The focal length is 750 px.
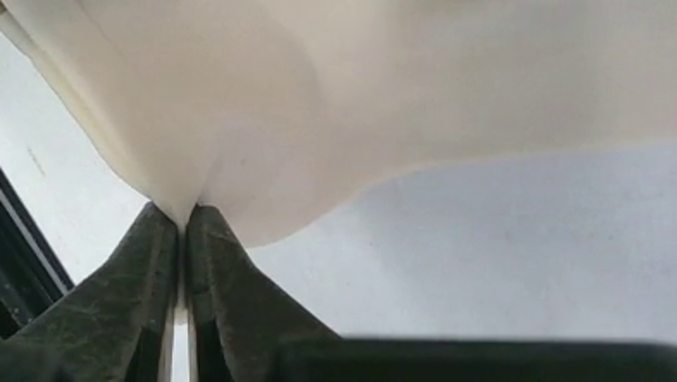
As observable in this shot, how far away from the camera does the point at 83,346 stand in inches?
2.99

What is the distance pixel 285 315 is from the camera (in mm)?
91

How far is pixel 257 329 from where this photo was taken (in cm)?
8.5

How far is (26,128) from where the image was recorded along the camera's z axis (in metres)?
0.20

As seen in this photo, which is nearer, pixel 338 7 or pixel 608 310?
pixel 338 7

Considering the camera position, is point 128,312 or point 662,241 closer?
point 128,312

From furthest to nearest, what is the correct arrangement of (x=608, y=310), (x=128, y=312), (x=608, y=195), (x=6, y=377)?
(x=608, y=310), (x=608, y=195), (x=128, y=312), (x=6, y=377)

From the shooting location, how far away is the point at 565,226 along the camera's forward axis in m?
0.18

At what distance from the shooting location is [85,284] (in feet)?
0.32

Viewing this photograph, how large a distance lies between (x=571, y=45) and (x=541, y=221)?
4.9 cm

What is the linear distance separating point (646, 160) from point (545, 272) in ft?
0.13

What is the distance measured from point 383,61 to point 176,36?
0.04 metres

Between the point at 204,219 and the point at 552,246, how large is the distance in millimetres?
89

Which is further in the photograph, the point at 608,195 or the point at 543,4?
the point at 608,195

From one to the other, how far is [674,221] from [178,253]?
0.11m

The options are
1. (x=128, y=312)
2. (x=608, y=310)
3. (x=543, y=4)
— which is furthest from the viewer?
(x=608, y=310)

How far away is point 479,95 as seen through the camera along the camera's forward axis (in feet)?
0.51

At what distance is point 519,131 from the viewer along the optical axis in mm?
162

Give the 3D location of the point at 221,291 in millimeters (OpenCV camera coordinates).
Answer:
(-15, 13, 96)

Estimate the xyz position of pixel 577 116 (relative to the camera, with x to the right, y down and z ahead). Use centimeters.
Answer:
(4.6, -1.5, 15.6)

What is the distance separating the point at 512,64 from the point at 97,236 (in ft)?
0.44

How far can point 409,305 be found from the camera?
0.682 ft

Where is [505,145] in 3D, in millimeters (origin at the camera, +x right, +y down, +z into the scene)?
(34, -10, 166)
